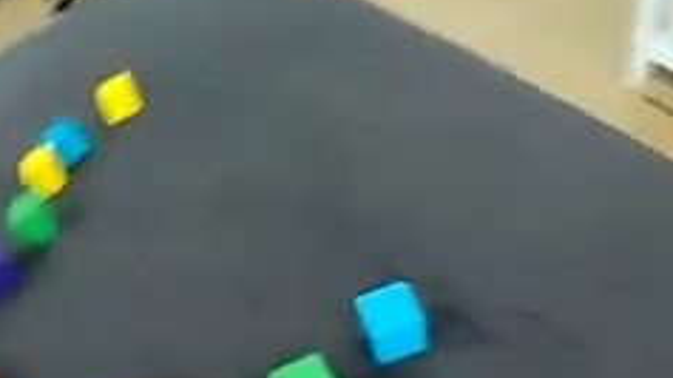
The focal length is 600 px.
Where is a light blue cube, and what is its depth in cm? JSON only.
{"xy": [396, 322], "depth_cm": 32.0}
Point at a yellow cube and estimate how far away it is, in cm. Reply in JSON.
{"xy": [117, 98], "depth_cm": 50.9}
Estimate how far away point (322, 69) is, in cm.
53.6
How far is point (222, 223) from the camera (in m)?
0.418
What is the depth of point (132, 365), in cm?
34.3
